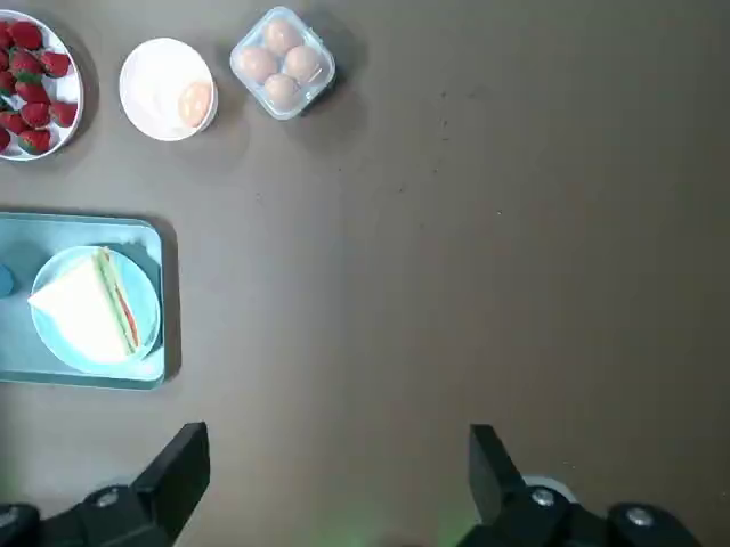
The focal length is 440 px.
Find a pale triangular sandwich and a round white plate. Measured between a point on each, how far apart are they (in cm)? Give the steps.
Pale triangular sandwich: at (87, 304), depth ≈ 57.8 cm
Round white plate: at (163, 65), depth ≈ 55.0 cm
Difference in the image plane ≈ 32.3 cm
Depth difference = 57.8 - 55.0 = 2.8 cm
Total distance = √(difference in the image plane² + depth difference²) = √(32.3² + 2.8²) = 32.4 cm
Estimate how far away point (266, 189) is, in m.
0.591
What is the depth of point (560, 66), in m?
0.543
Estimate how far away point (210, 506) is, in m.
0.684
